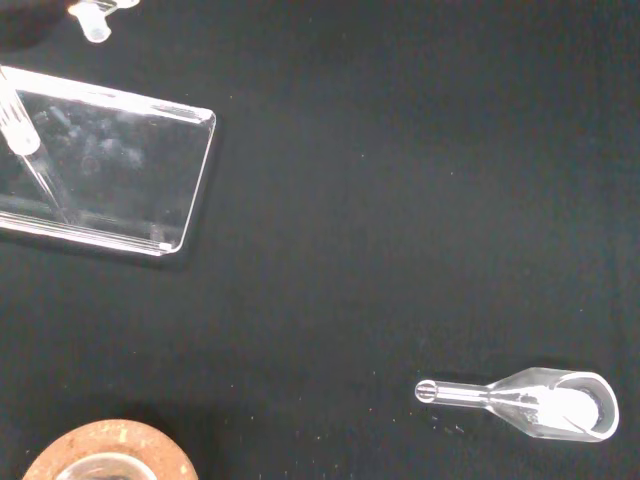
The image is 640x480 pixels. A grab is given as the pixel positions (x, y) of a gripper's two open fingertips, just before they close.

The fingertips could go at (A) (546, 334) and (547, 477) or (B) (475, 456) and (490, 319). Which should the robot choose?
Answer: A

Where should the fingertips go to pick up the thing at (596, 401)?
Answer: [[552, 353], [561, 459]]

